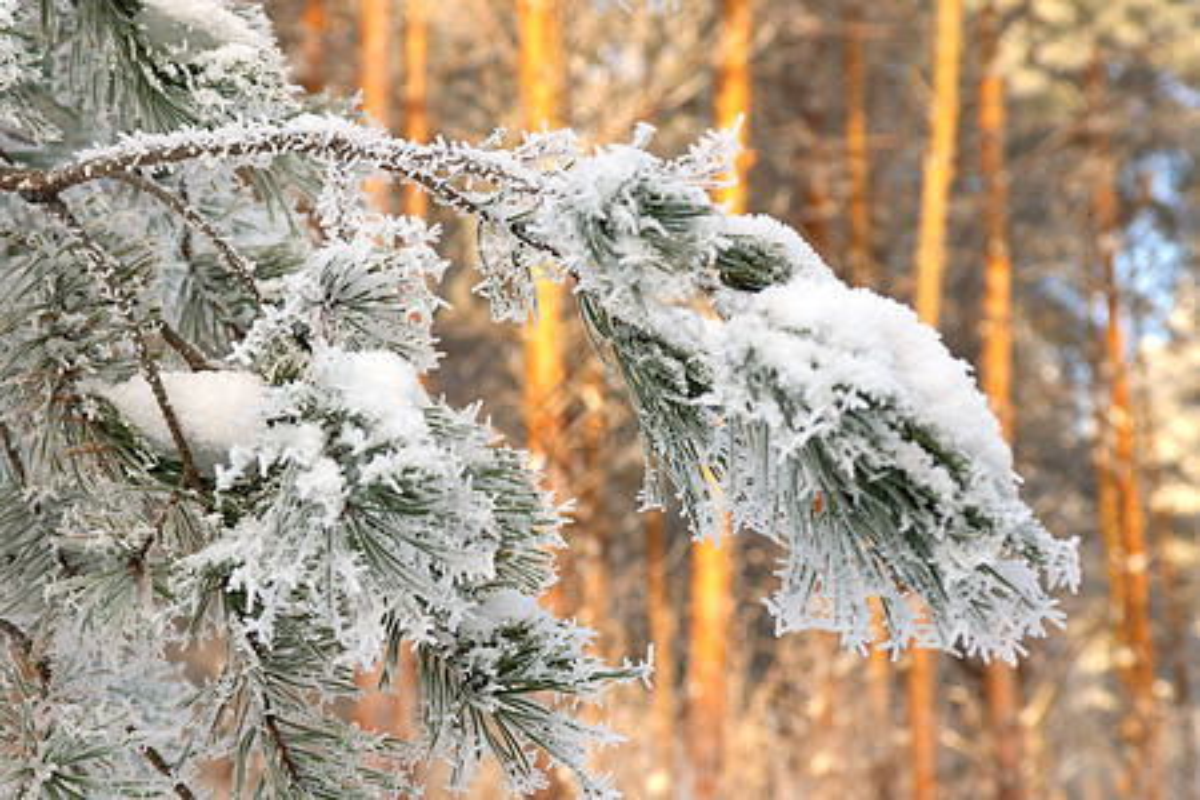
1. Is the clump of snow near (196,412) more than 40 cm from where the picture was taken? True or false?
true
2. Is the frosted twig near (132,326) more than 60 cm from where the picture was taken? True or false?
true
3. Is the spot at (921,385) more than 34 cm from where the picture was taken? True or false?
true
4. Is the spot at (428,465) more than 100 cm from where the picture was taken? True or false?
false
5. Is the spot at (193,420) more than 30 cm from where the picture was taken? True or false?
true
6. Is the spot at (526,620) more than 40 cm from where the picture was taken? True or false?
true
